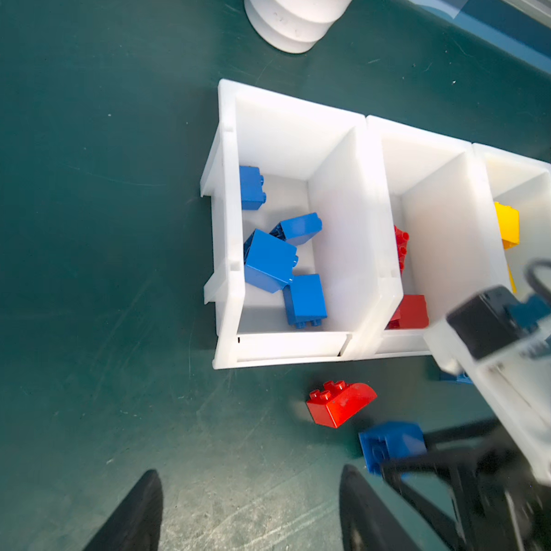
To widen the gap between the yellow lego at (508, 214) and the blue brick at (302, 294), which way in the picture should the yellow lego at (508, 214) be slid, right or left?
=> right
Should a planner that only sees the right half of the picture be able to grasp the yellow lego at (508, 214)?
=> yes
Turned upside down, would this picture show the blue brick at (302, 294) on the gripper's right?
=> no
